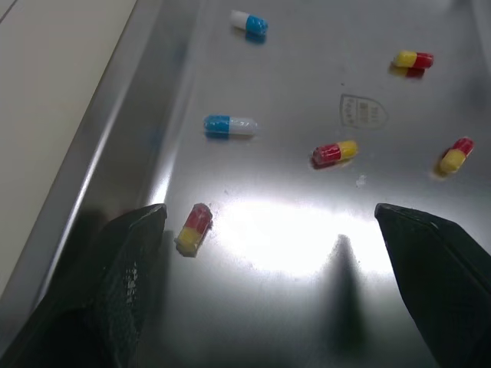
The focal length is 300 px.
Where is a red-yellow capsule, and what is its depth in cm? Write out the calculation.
Position in the image: (192, 228)
Opposite edges: (181, 254), (207, 207)
Size in pixels = √((207 − 181)² + (254 − 207)²) = 54 px
Real size ≈ 1.9 cm
Distance from the camera = focal length × real size / size in pixels = 300 × 1.9 / 54 = 10.6 cm
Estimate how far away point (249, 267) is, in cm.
10.7
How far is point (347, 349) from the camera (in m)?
0.097
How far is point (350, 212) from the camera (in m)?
0.119
